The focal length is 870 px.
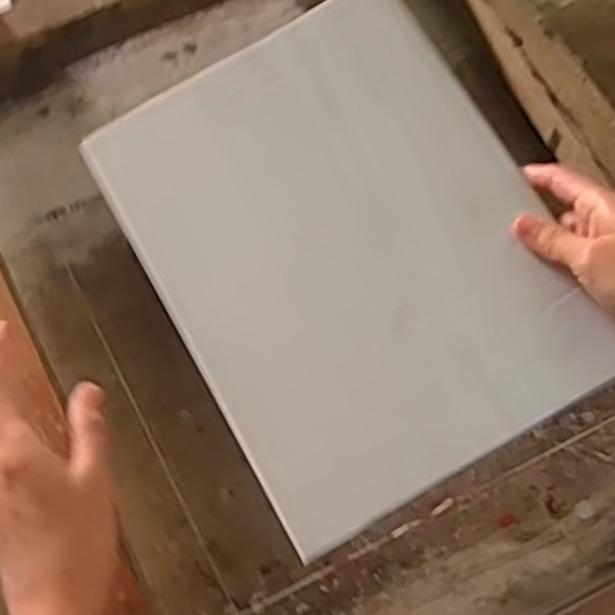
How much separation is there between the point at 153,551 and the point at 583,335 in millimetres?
265

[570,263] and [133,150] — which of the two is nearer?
[570,263]

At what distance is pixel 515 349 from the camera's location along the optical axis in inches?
18.06

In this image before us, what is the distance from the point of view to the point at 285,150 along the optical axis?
0.505 meters

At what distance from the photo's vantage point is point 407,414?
460mm

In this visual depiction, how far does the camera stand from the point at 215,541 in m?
0.489

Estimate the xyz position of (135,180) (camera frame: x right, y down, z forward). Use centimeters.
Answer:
(-9.9, -7.2, 50.2)

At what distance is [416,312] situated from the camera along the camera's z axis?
0.472 meters

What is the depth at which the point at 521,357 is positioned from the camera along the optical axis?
457mm

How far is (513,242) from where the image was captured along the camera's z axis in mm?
471

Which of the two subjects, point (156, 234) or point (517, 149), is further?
point (517, 149)

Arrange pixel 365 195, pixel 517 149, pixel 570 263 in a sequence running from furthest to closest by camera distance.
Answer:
pixel 517 149 > pixel 365 195 > pixel 570 263

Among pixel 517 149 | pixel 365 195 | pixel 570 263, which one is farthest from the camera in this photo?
pixel 517 149

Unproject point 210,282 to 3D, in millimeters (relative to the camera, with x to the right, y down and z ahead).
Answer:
(-54, -13, 487)

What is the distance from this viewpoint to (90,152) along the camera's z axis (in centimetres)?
50.9

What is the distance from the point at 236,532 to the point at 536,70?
33.8 centimetres

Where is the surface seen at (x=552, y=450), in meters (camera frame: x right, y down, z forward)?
(0.145, 0.086, 0.508)

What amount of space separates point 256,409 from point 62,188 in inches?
8.54

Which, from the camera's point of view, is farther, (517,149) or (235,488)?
(517,149)

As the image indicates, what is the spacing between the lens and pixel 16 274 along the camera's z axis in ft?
1.788

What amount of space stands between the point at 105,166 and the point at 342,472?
0.731 ft

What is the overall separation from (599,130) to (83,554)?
0.381m

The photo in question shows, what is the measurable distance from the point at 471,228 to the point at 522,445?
13.4cm
